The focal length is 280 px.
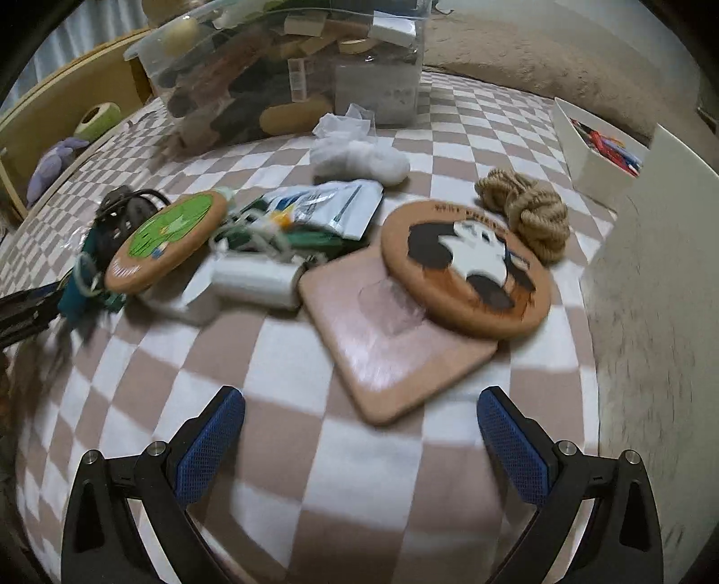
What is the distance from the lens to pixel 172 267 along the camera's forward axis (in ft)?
0.382

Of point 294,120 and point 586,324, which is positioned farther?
point 294,120

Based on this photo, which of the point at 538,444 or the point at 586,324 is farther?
the point at 586,324

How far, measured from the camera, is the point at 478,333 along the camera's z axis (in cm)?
10.4

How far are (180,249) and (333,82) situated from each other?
0.254m

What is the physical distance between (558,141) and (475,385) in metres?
0.396

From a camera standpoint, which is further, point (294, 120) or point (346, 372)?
point (294, 120)

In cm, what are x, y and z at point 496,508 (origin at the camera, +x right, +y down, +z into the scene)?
(5.2, 7.7, 7.7)

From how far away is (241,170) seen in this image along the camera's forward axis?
0.749 feet

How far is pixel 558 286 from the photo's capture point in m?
0.133

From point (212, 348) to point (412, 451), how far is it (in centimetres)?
10.3

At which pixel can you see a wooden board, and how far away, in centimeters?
(382, 342), 10.6 centimeters

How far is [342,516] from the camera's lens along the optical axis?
81mm

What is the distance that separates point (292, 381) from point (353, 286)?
4.9 centimetres

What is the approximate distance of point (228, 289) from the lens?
4.93 inches

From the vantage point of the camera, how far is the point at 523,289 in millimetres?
117

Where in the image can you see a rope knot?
(530,211)

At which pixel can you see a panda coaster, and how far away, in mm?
[468,270], 117 mm

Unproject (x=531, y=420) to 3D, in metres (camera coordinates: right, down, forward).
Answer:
(0.058, 0.038, 0.077)

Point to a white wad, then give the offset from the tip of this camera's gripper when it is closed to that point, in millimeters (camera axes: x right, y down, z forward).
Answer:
(360, 162), offset (-3, -137, 43)

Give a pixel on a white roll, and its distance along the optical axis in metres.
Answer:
(256,279), 0.120 metres

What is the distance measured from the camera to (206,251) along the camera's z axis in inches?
5.28
